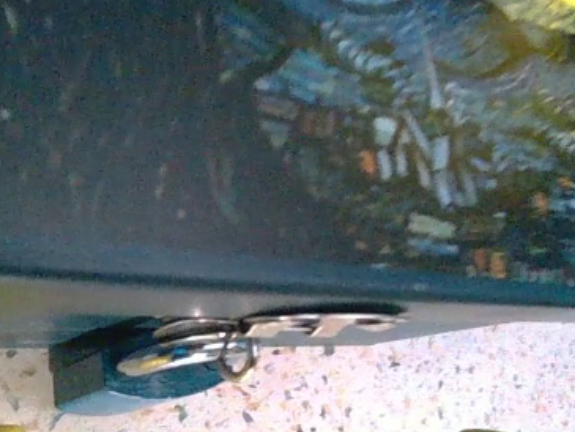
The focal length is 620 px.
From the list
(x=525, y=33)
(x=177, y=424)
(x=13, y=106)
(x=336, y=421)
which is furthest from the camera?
(x=336, y=421)

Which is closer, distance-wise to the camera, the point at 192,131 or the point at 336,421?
the point at 192,131

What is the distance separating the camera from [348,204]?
0.06 m

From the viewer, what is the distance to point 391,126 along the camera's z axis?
0.07 m

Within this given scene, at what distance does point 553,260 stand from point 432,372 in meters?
0.10

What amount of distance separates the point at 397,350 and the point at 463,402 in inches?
1.21

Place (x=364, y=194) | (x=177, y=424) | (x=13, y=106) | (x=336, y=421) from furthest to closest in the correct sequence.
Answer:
(x=336, y=421) > (x=177, y=424) > (x=364, y=194) > (x=13, y=106)

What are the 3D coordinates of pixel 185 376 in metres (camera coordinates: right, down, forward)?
(-0.017, 0.027, 0.100)

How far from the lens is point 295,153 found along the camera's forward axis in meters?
0.06

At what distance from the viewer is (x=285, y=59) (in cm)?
6.4

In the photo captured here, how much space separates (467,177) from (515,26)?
3.4 centimetres

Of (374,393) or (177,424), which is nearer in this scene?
(177,424)

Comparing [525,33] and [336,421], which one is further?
[336,421]

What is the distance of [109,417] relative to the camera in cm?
11.6

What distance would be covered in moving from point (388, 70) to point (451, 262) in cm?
2.4

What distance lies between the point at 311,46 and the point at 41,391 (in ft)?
0.27

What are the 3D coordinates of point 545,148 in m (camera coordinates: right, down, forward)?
(0.038, -0.010, 0.094)

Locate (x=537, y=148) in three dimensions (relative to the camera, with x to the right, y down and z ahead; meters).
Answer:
(0.036, -0.010, 0.093)

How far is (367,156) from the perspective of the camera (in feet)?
0.22

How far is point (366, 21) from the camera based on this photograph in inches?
2.96

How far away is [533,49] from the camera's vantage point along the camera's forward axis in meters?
0.10

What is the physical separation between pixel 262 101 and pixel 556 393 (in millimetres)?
200

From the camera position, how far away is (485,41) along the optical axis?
0.302 feet
